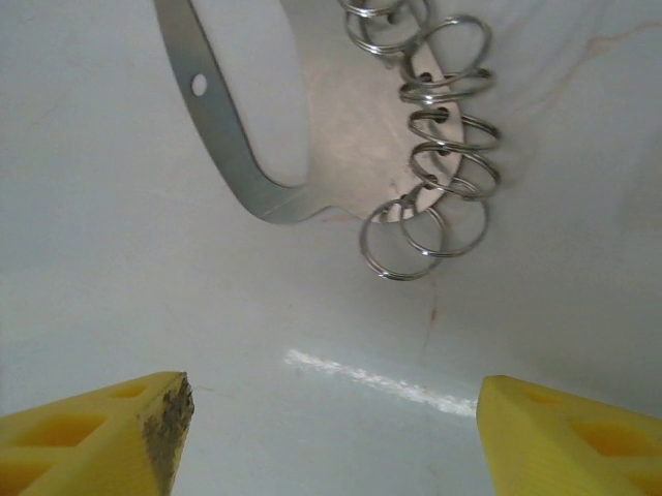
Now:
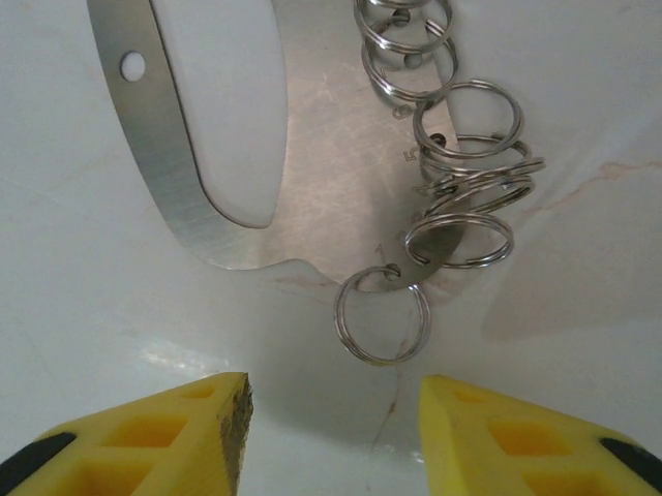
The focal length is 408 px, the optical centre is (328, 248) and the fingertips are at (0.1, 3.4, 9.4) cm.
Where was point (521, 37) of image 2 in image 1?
out of view
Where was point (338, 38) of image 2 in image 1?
[334, 18]
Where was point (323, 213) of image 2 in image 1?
[344, 163]
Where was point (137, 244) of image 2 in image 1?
[220, 218]
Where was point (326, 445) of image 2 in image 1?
[383, 357]
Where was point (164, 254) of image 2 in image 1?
[238, 222]
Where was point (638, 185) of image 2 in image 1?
[630, 52]
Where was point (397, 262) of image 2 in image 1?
[409, 193]
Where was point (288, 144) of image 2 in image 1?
[310, 114]
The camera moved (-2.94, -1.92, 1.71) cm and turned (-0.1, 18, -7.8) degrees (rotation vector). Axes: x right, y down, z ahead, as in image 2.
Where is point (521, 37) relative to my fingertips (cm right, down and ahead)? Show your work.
Match in image 1: out of view, so can't triangulate
Depth ≈ 9.4 cm
Right of the camera = (x - centre x) * depth / focal length = (521 - 328) * 9.4 / 408 = 4.4 cm
Down from the camera = (y - centre y) * depth / focal length = (37 - 248) * 9.4 / 408 = -4.9 cm
Offset = (right, down, depth) - fingertips = (4.4, -4.9, 9.4) - (0.1, 3.4, 9.4) = (4.3, -8.3, 0.0) cm
Would closing now pinch that exact spot? no
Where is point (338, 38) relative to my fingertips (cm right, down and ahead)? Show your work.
Match in image 1: (334, 18)
Lens distortion: small
Without the rotation = (334, 18) rotated by (0.1, -18, 7.8) degrees = (236, 3)
Shift in x = 236 - 338 = -102 px
Pixels from centre = 236 - 328 = -92 px
Depth = (focal length * move right - pixels from centre * move ahead) / shift = (408 * (-2.94) - (-92) * 1.71) / (-102) = (-1199.52 - (-157.32)) / (-102) = -1042.2 / (-102) = 10.2 cm
Right of the camera = (x - centre x) * depth / focal length = (338 - 328) * 10.2 / 408 = 0.2 cm
Down from the camera = (y - centre y) * depth / focal length = (38 - 248) * 10.2 / 408 = -5.2 cm
Offset = (right, down, depth) - fingertips = (0.2, -5.2, 10.2) - (0.1, 3.4, 9.4) = (0.1, -8.6, 0.8) cm
Would closing now pinch that exact spot? no
